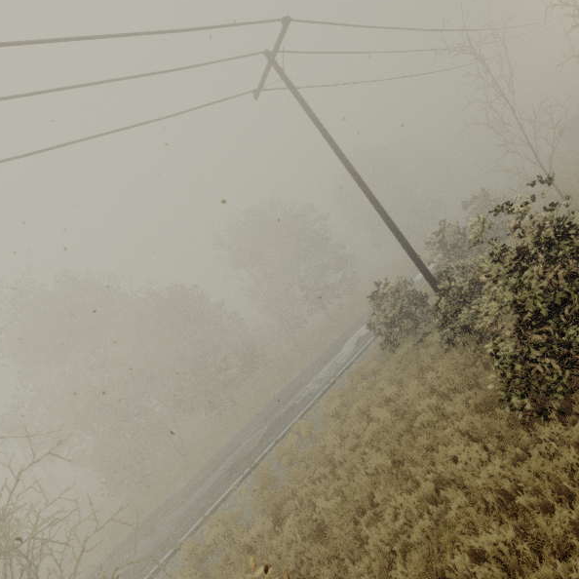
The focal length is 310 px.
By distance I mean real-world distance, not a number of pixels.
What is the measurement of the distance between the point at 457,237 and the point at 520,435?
40.2ft

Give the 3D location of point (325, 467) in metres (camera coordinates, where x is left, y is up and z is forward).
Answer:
(-1.12, -5.50, 9.59)

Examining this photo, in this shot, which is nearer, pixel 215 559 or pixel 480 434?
pixel 480 434

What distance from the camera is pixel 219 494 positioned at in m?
12.8

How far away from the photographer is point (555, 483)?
15.2ft

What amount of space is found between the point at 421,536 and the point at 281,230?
31837mm

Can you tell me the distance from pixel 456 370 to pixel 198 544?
9870 millimetres

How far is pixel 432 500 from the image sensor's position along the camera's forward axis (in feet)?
19.9

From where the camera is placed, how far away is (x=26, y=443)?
76.8 feet

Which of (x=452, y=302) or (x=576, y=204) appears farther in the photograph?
(x=576, y=204)

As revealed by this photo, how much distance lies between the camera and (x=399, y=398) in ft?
33.9

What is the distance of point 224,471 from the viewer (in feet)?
48.0

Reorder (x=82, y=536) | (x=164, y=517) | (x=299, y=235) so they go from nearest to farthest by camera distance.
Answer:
1. (x=164, y=517)
2. (x=82, y=536)
3. (x=299, y=235)

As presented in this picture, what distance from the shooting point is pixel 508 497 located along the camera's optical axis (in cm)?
520

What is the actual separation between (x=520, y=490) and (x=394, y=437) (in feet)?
11.6

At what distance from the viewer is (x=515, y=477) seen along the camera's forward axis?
512cm

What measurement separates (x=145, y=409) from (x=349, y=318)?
18951mm

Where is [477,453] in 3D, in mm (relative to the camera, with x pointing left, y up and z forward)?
(-3550, -3102, 5772)

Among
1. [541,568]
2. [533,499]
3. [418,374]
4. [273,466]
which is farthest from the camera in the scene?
[273,466]

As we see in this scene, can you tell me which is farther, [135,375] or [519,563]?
[135,375]
